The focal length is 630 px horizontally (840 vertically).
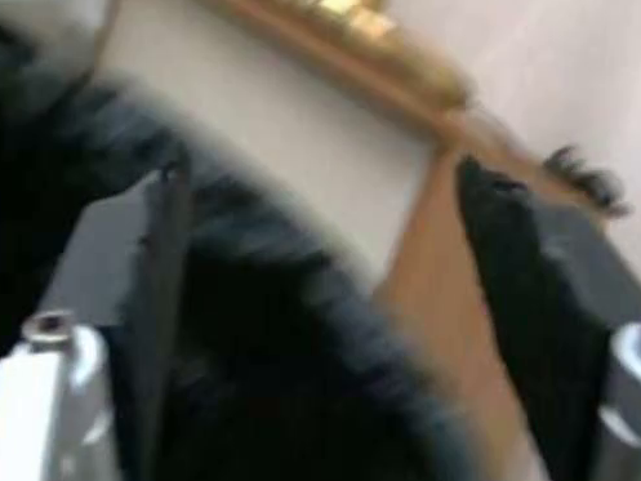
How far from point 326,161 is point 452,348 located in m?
0.141

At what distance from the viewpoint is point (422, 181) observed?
14.69 inches

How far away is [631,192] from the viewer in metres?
0.681

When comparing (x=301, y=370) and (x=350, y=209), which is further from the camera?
(x=350, y=209)

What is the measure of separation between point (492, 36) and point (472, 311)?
418 mm

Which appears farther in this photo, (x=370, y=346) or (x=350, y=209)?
(x=350, y=209)

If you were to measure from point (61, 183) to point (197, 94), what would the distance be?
28.3cm

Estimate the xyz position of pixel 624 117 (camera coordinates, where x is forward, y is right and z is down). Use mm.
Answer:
(691, 326, -99)

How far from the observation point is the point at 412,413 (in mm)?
214

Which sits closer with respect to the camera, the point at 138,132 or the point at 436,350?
the point at 138,132

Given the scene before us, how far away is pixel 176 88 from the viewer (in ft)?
1.686

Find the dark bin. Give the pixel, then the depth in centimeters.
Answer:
[281,459], 23.8 centimeters

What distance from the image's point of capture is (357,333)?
223mm

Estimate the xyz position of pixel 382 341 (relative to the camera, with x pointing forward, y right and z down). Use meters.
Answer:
(0.220, 0.021, 0.026)

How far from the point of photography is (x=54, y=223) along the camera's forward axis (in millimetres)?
228

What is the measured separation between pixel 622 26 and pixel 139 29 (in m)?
0.515

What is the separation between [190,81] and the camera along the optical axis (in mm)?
504

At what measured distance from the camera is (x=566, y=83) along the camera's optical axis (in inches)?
28.85
